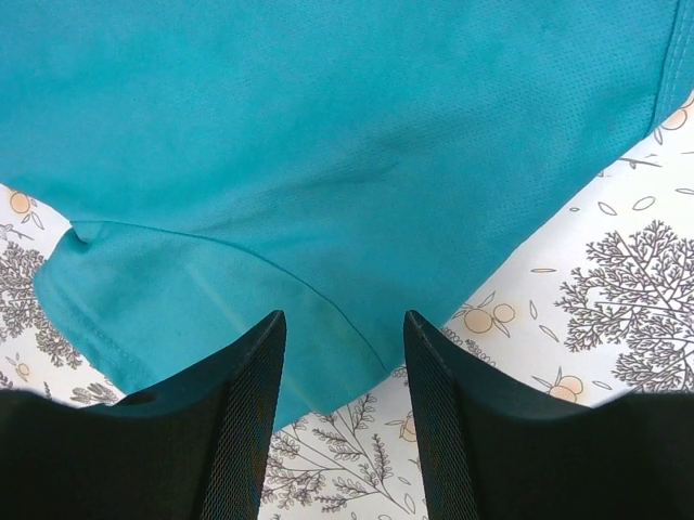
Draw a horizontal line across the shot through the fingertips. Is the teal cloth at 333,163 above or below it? above
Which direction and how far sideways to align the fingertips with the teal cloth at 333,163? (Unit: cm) 0.5 cm to the left
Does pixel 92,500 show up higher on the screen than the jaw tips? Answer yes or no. no
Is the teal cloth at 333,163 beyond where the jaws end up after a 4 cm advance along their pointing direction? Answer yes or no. yes
